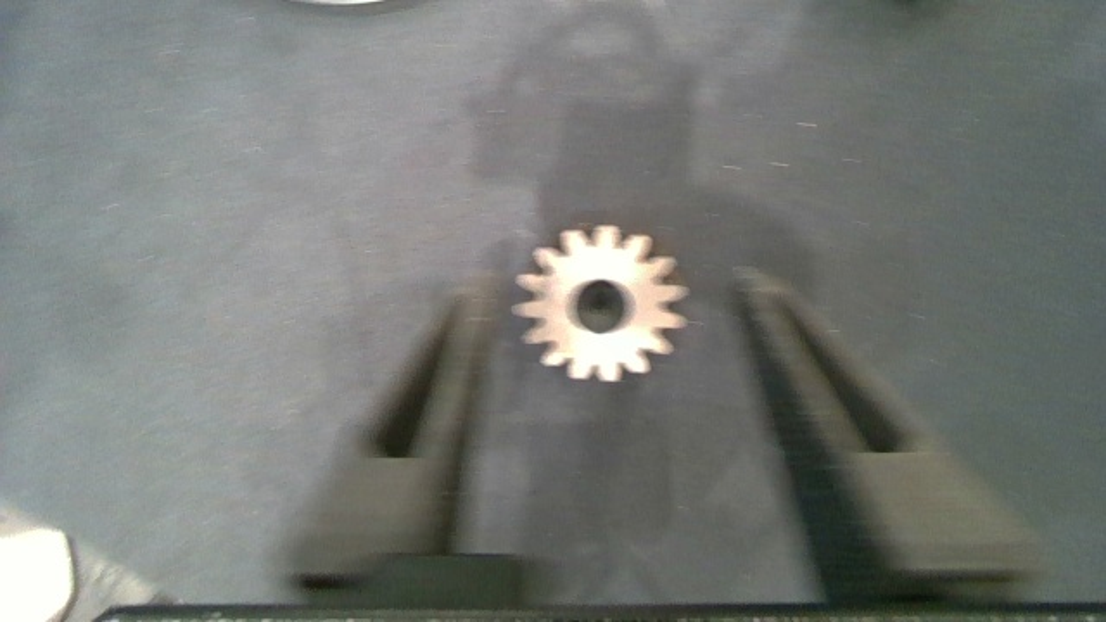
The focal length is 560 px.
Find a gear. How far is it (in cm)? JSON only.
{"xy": [597, 308], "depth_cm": 16.1}
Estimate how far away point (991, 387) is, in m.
0.17
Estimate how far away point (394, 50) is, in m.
0.15
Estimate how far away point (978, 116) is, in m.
0.14
